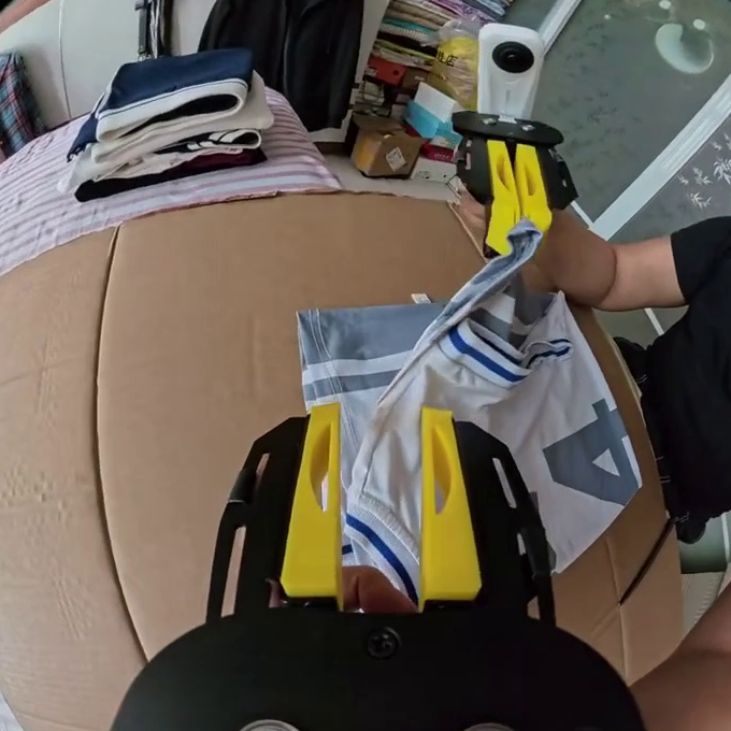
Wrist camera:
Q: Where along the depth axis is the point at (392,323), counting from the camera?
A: It's roughly 16.1 inches from the lens.
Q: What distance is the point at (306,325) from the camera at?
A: Roughly 15.1 inches from the viewpoint.
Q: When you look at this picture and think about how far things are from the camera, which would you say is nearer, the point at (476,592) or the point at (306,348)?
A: That would be the point at (476,592).
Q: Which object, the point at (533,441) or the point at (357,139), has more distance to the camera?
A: The point at (357,139).
